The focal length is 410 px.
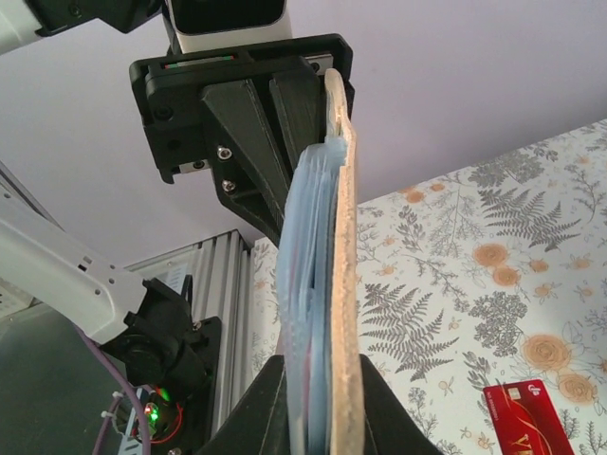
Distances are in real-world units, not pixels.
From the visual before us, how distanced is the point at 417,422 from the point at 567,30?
1.936 ft

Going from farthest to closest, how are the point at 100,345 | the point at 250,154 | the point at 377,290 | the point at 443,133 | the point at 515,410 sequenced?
the point at 443,133 → the point at 377,290 → the point at 100,345 → the point at 515,410 → the point at 250,154

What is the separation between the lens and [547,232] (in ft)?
1.64

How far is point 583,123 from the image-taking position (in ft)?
2.21

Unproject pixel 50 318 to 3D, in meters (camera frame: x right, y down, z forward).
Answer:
(-0.460, 0.165, 0.747)

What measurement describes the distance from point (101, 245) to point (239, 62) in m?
0.69

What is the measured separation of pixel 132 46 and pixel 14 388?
0.54m

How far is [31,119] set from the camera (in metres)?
0.62

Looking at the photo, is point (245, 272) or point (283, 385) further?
point (245, 272)

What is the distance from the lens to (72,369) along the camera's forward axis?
61.7 cm

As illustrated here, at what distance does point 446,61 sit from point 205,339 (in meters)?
0.53

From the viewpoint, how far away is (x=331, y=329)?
0.240ft

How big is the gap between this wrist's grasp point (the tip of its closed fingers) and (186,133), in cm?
13.4

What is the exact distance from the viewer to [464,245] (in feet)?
1.75

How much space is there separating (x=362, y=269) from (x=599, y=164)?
1.203ft

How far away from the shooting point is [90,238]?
74.6cm

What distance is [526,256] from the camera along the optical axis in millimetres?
484

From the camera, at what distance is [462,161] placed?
699 mm

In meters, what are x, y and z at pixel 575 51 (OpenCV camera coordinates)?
(0.415, -0.268, 0.605)

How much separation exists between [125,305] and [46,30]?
0.834 feet

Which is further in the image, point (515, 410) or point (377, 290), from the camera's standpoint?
point (377, 290)

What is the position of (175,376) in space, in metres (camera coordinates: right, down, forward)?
(-0.143, 0.168, 0.458)

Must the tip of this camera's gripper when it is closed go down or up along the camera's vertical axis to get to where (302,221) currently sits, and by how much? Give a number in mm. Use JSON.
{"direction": "up", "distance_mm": 36}

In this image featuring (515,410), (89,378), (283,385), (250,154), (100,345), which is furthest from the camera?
(89,378)

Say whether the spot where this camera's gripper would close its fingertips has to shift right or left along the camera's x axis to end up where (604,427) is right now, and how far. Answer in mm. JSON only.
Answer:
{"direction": "right", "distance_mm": 245}

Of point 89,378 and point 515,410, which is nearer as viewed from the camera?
point 515,410

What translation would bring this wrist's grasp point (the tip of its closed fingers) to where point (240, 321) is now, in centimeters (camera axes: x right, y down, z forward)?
(-9.3, 9.8, 48.1)
